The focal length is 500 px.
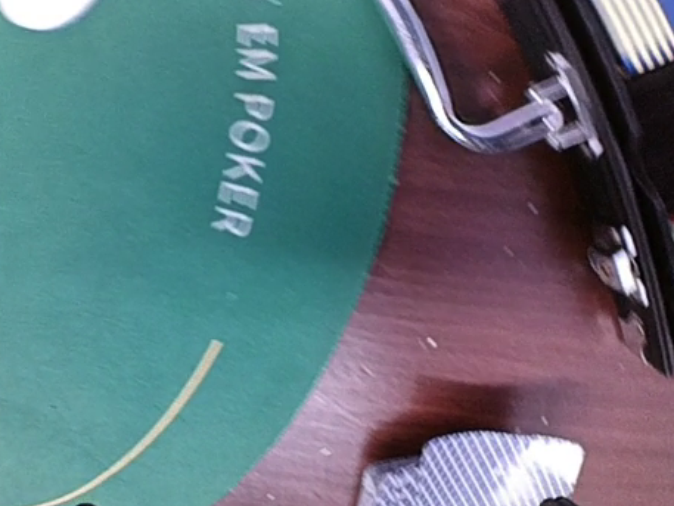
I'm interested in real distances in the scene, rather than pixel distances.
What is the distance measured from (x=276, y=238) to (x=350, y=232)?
0.02 metres

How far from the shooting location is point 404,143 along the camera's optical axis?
16.3 cm

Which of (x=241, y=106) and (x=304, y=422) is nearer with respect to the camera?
(x=241, y=106)

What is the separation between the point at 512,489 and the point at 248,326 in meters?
0.11

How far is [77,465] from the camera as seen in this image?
177 mm

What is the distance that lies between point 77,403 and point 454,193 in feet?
0.53

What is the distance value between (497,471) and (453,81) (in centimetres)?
13.3

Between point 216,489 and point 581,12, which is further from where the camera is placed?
point 216,489

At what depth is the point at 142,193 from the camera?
160 mm

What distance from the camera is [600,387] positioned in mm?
182

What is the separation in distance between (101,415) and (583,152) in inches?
7.78

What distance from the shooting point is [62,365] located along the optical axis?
0.17 m

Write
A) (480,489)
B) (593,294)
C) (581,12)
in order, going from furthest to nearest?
(593,294) > (480,489) > (581,12)

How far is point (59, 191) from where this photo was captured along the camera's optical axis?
15.8 centimetres

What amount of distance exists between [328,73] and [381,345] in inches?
3.74

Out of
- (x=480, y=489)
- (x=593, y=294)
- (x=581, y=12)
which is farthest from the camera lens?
(x=593, y=294)

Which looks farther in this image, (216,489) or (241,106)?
(216,489)

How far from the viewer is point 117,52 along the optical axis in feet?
0.50

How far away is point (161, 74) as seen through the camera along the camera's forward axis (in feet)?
0.50

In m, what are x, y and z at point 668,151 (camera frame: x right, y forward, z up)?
(0.123, 0.155, 0.038)

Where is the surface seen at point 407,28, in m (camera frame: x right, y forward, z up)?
(0.023, 0.146, 0.071)

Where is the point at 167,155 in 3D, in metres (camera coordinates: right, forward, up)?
(-0.056, 0.158, 0.033)

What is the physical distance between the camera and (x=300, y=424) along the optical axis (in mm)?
178
